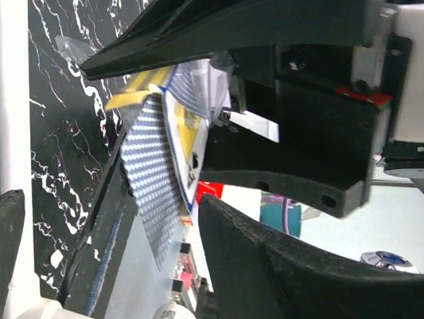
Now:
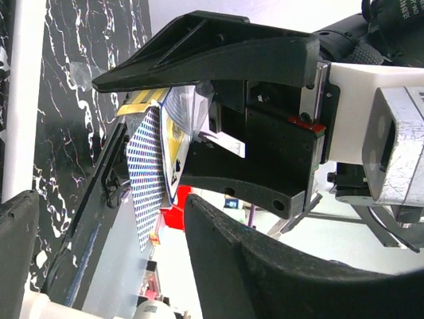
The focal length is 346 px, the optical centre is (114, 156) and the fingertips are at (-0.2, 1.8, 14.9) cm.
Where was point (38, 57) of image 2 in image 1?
[25, 47]
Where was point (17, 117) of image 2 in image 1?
[7, 115]
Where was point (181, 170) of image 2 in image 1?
[200, 165]
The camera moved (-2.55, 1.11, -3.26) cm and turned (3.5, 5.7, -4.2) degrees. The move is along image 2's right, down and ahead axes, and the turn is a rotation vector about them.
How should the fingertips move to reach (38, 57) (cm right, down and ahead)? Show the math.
Same point in image 1: (25, 47)
Lens distortion: small
Corrected for the turn = (25, 47) rotated by (-3.5, -5.7, 4.2) degrees = (-3, 59)
Disparity in x = -3 - 38 = -41 px
Pixels from centre = -3 - 114 = -117 px
Depth = (focal length · move right - pixels from centre · move ahead) / disparity = (346 · (-2.55) - (-117) · (-3.26)) / (-41) = (-882.3 - 381.42) / (-41) = -1263.72 / (-41) = 30.8 cm
Right of the camera = (x - centre x) · depth / focal length = (38 - 114) · 30.8 / 346 = -6.8 cm
Down from the camera = (y - centre y) · depth / focal length = (57 - 156) · 30.8 / 346 = -8.8 cm
Offset = (right, down, depth) - fingertips = (-6.8, -8.8, 30.8) - (-0.2, 1.8, 14.9) = (-6.6, -10.6, 15.9) cm
Between the fingers? no
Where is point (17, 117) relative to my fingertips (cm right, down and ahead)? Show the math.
Same point in image 1: (7, 115)
Lens distortion: small
Corrected for the turn = (7, 115) rotated by (-3.5, -5.7, 4.2) degrees = (-29, 126)
Disparity in x = -29 - 17 = -46 px
Pixels from centre = -29 - 114 = -143 px
Depth = (focal length · move right - pixels from centre · move ahead) / disparity = (346 · (-2.55) - (-143) · (-3.26)) / (-46) = (-882.3 - 466.18) / (-46) = -1348.48 / (-46) = 29.3 cm
Right of the camera = (x - centre x) · depth / focal length = (17 - 114) · 29.3 / 346 = -8.2 cm
Down from the camera = (y - centre y) · depth / focal length = (117 - 156) · 29.3 / 346 = -3.3 cm
Offset = (right, down, depth) - fingertips = (-8.2, -3.3, 29.3) - (-0.2, 1.8, 14.9) = (-8.0, -5.1, 14.4) cm
Between the fingers? no
